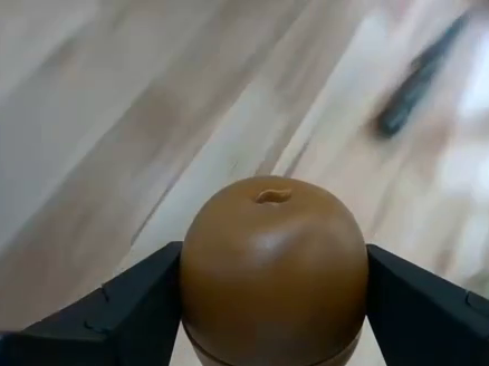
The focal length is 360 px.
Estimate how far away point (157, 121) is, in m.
0.195
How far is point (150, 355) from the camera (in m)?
0.079
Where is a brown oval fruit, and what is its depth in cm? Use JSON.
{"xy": [274, 283], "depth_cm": 7.9}
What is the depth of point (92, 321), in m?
0.063
